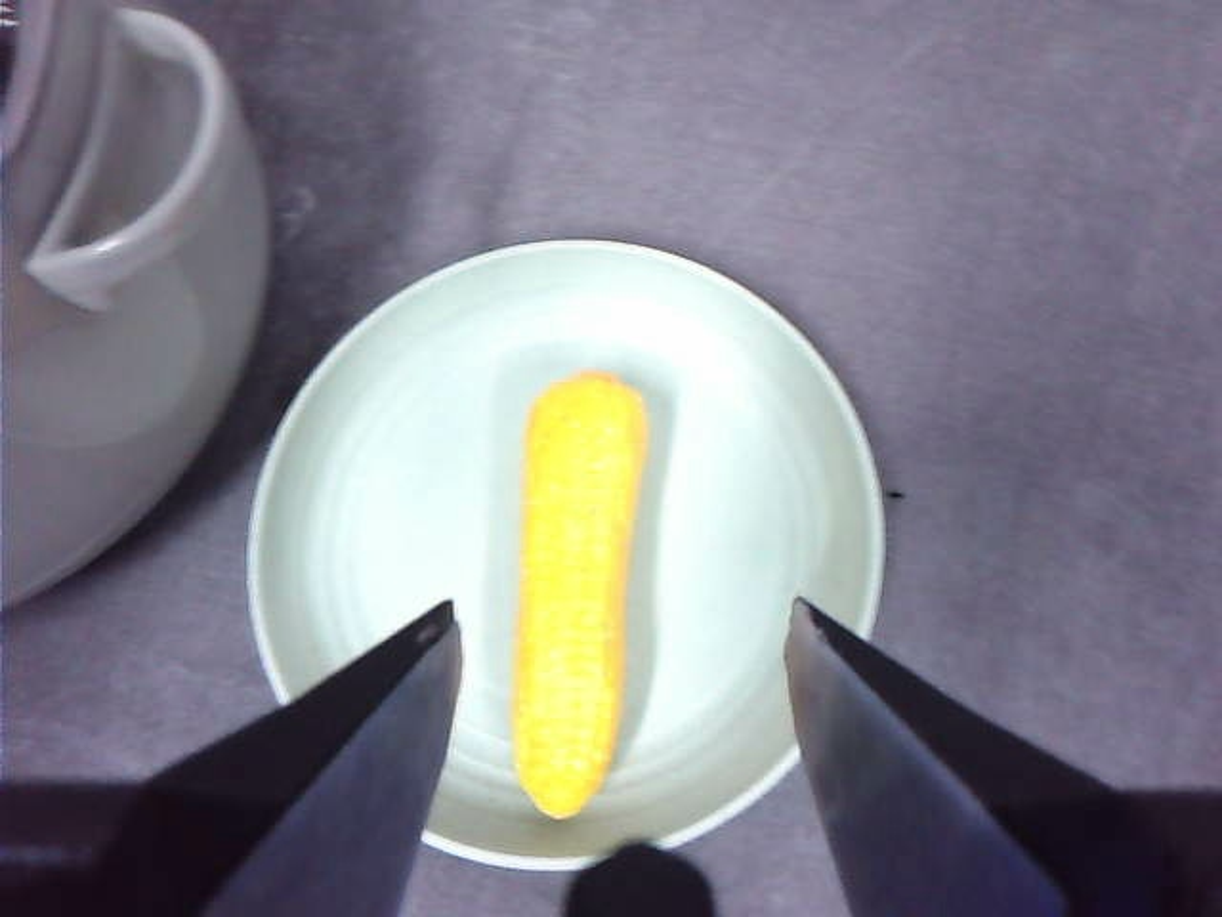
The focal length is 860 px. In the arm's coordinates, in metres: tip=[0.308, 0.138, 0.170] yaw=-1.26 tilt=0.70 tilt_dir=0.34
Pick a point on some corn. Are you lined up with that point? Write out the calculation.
Corn: at (587, 430)
Where the gripper would land if lowered vertically: (631, 689)
Offset right in the image ≈ -0.014 m
Offset up in the image ≈ 0.074 m
Image right, in the arm's axes = (cos(yaw), sin(yaw)) = (cos(-1.26), sin(-1.26)) = (0.306, -0.952)
Image up, in the arm's axes = (-sin(yaw), cos(yaw)) = (0.952, 0.306)
Move = offset right * image right + offset up * image up = -0.014 * (0.306, -0.952) + 0.074 * (0.952, 0.306) = (0.066, 0.036) m
Goal = tip + move = (0.308, 0.138) + (0.066, 0.036) = (0.374, 0.174) m
Distance to move = sqrt(0.066^2 + 0.036^2) = 0.075 m
Lined up (within 0.02 m)? 0.075 >= 0.02, so no
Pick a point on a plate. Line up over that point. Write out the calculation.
Plate: at (388, 514)
Where the gripper would land if lowered vertically: (631, 689)
Offset right in the image ≈ -0.084 m
Offset up in the image ≈ 0.058 m
Image right, in the arm's axes = (cos(yaw), sin(yaw)) = (cos(-1.26), sin(-1.26)) = (0.306, -0.952)
Image up, in the arm's axes = (-sin(yaw), cos(yaw)) = (0.952, 0.306)
Move = offset right * image right + offset up * image up = -0.084 * (0.306, -0.952) + 0.058 * (0.952, 0.306) = (0.030, 0.098) m
Goal = tip + move = (0.308, 0.138) + (0.030, 0.098) = (0.338, 0.236) m
Distance to move = sqrt(0.030^2 + 0.098^2) = 0.102 m
Lined up to begin with (within 0.02 m)? 0.102 >= 0.02, so no
